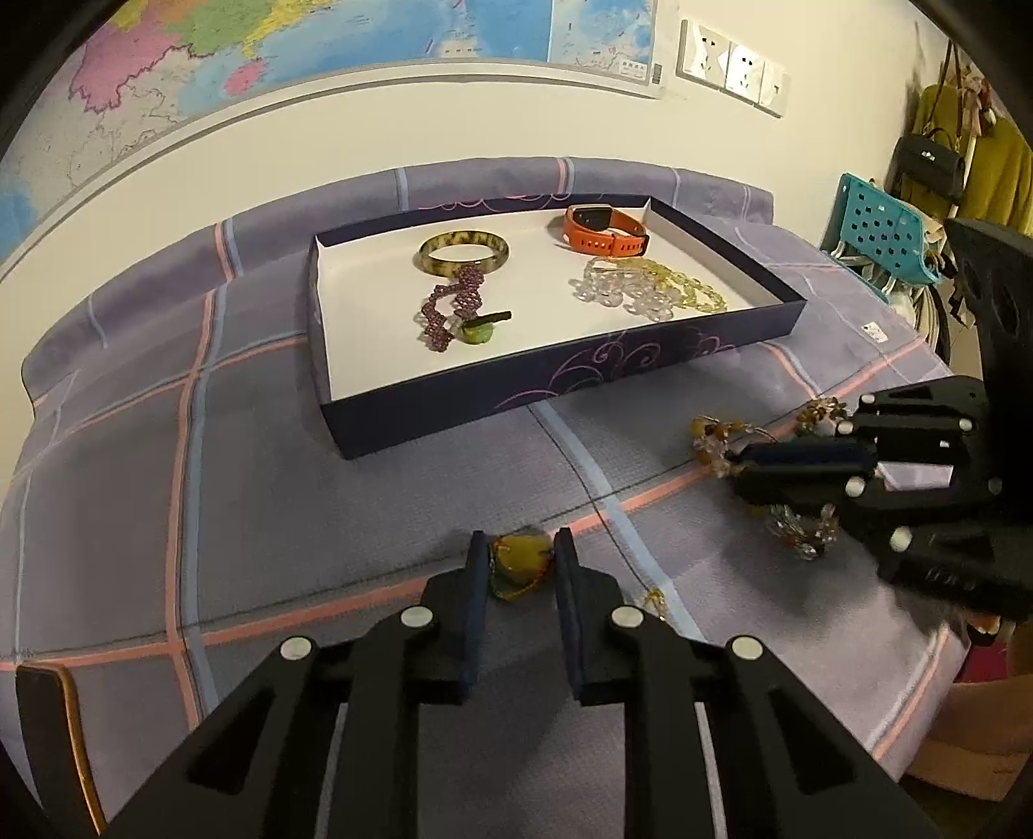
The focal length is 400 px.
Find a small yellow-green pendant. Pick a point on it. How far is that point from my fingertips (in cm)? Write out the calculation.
Where the fingertips would meet: pixel (517, 548), depth ≈ 13.1 cm
Small yellow-green pendant: pixel (520, 561), depth ≈ 11.9 cm
Ahead = object depth - fingertip depth = 11.9 - 13.1 = -1.2 cm
Right of the fingertips ≈ 0.1 cm
Down from the fingertips ≈ 0.1 cm
Total distance = √(ahead² + right² + down²) = √((-1.2)² + 0.1² + 0.1²) = 1.2 cm
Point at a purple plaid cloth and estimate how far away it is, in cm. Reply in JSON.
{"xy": [193, 452], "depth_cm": 14.2}
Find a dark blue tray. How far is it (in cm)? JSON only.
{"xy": [581, 381], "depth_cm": 17.4}
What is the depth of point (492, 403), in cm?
16.0
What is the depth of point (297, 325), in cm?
19.9
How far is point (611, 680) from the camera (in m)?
0.065
